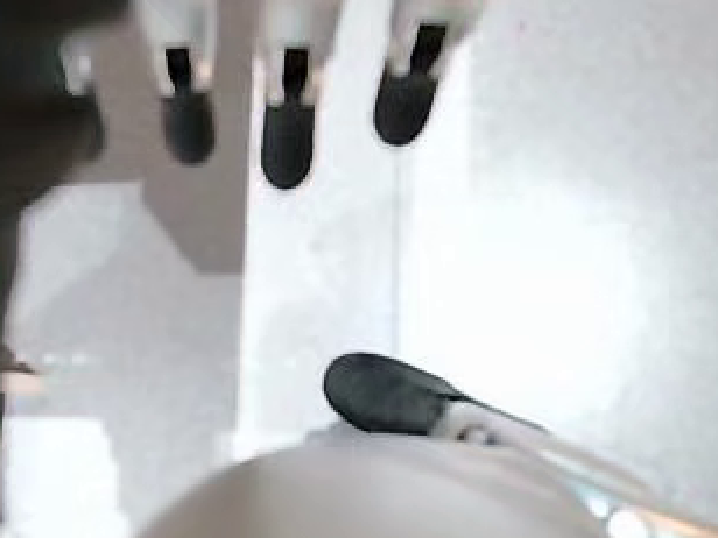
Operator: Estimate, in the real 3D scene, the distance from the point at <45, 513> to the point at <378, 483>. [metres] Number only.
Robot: 0.567
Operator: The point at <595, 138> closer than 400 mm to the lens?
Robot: No.
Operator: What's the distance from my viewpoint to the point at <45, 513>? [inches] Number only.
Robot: 24.2
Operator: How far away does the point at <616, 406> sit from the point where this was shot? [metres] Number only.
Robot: 0.631
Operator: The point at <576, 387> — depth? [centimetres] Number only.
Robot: 63.2
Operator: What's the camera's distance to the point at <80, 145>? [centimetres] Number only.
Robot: 6.9
